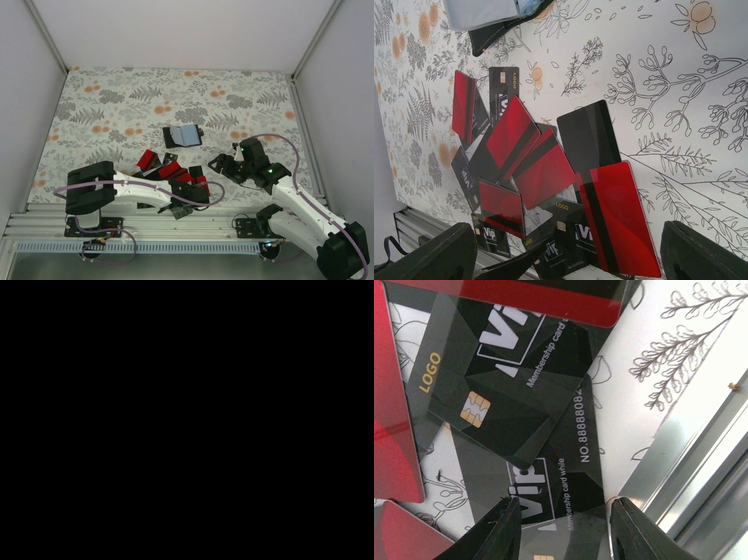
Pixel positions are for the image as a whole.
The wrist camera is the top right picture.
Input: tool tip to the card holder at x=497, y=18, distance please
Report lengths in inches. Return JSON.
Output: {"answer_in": 7.9}
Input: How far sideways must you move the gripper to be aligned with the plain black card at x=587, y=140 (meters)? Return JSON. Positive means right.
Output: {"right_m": 0.012}
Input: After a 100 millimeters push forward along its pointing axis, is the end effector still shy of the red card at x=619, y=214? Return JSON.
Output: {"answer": false}
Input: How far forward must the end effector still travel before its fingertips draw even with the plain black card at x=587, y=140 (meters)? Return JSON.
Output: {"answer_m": 0.116}
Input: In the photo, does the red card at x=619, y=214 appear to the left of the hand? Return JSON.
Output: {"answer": false}
